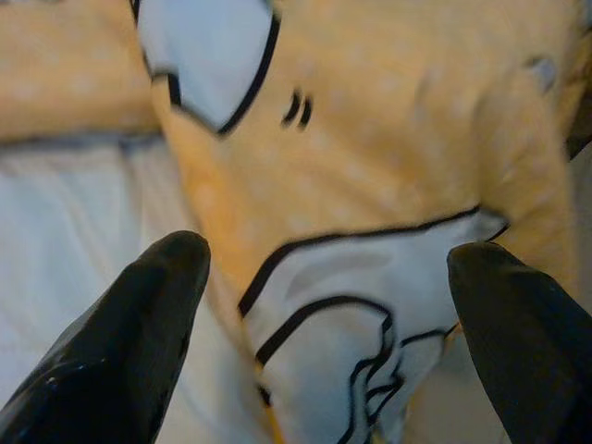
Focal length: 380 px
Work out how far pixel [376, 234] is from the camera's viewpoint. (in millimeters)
205
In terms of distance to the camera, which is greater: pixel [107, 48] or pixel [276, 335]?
pixel [107, 48]
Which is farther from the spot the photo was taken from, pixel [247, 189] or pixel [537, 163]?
pixel [537, 163]
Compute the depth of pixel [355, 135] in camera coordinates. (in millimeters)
208
